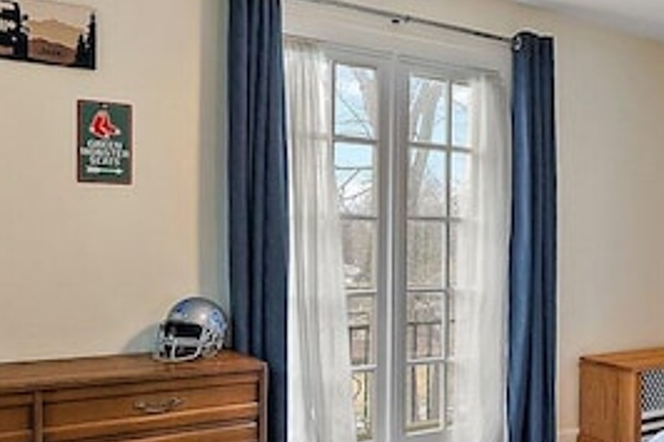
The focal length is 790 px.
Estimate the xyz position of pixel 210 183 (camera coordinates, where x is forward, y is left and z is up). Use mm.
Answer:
(3480, 479, 158)

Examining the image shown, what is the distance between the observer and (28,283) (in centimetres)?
318

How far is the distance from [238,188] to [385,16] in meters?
1.13

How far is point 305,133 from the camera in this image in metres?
3.60

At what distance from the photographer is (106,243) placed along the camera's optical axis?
3298mm

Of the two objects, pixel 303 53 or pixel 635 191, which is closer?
pixel 303 53

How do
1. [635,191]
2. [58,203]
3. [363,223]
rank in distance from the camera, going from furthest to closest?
[635,191], [363,223], [58,203]

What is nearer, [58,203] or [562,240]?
[58,203]

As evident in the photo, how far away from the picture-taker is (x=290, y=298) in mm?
3577

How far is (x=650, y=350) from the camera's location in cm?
455

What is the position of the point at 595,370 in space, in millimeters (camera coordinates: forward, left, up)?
(4254, -1478, -847)

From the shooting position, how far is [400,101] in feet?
12.7

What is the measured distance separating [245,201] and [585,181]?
208 cm

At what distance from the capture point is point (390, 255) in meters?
3.88

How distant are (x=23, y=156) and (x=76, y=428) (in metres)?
1.02

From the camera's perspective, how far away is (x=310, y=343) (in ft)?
11.8

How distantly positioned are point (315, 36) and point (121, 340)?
1.52m

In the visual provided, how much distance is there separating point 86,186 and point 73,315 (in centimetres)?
49

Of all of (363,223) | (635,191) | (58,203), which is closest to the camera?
(58,203)

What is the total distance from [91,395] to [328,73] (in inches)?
66.3

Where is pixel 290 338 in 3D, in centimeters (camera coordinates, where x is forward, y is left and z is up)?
(359, 16, -52)

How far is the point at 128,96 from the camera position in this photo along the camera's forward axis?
10.9ft

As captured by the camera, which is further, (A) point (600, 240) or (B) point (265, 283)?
(A) point (600, 240)
